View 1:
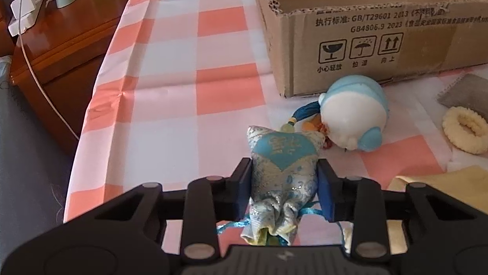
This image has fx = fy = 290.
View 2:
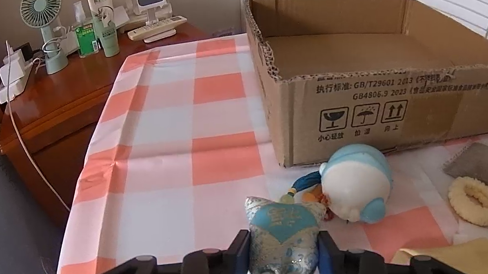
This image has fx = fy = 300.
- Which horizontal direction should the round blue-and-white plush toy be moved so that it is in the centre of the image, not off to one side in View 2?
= left
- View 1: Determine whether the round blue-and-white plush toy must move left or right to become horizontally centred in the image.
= left
